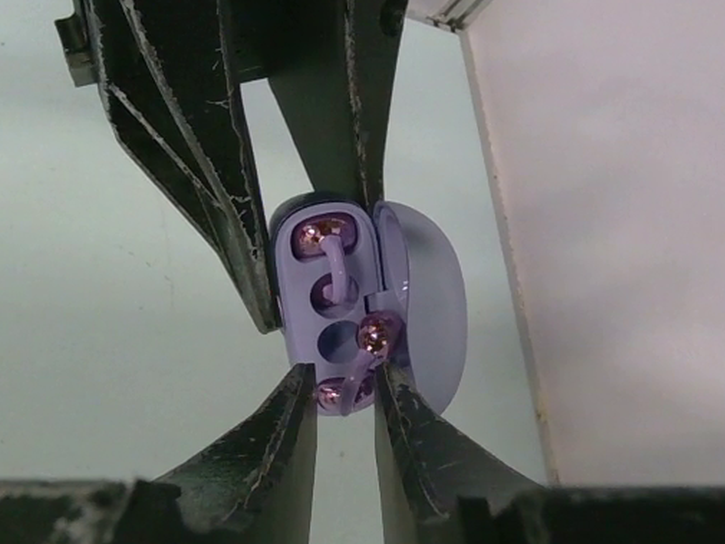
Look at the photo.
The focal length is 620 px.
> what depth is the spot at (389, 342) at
Approximately 6.3 in
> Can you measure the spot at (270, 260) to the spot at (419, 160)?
Approximately 22.6 in
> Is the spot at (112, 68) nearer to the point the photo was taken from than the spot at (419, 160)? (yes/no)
Yes
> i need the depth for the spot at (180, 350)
Approximately 19.4 in
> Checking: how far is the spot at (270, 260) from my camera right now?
Approximately 6.6 in
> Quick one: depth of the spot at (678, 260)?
Approximately 23.1 in
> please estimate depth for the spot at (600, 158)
Approximately 26.3 in
